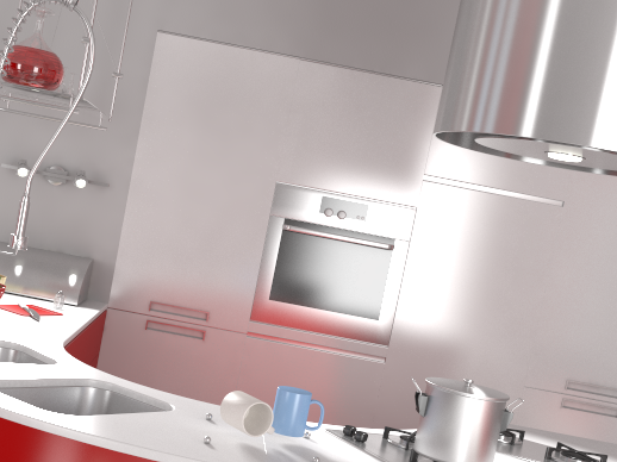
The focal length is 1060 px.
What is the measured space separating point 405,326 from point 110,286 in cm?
126

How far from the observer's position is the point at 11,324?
330cm

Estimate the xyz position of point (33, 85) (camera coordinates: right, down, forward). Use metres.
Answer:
(-0.88, -0.47, 3.37)

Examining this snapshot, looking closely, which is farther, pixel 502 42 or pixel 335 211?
pixel 335 211

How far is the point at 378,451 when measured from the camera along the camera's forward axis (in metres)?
2.46

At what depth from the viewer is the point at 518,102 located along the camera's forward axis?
2392 mm

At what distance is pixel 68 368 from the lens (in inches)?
108

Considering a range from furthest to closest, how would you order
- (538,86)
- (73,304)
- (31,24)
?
(31,24) → (73,304) → (538,86)

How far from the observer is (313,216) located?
4.46 m

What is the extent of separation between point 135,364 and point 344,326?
2.96ft

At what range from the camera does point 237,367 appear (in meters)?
4.45

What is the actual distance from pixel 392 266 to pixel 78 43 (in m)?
1.60

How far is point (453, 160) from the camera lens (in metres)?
4.50

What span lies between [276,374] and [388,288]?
0.60 meters

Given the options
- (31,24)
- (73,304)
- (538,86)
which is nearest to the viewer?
(538,86)

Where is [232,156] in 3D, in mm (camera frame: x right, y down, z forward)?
(-317, -309, 4423)

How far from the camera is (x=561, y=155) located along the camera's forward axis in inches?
103

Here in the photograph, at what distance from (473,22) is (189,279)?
219cm

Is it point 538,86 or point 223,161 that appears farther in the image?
point 223,161

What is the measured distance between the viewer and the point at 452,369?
14.8 feet

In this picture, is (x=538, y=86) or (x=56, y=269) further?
(x=56, y=269)

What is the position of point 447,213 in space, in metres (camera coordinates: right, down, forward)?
(0.58, -0.07, 4.50)

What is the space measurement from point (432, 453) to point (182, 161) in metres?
2.36
